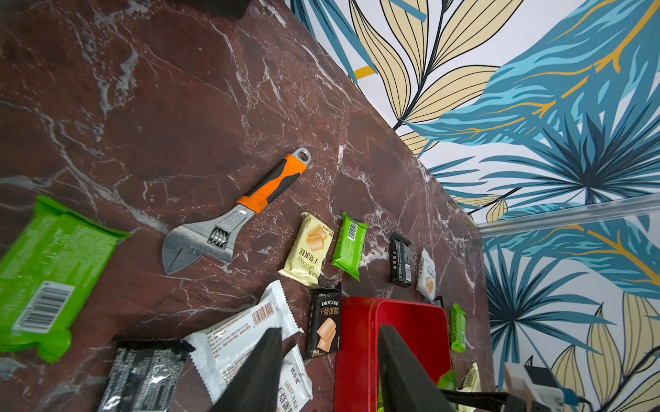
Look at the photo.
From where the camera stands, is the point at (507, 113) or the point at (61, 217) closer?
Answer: point at (61, 217)
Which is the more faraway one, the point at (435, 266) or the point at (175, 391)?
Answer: point at (435, 266)
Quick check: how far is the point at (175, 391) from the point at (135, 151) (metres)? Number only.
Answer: 0.186
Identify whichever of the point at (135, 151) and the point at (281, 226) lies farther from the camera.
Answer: point at (281, 226)
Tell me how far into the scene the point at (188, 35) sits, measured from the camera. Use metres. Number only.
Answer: 0.249
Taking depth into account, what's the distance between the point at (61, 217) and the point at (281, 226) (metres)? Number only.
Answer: 0.173
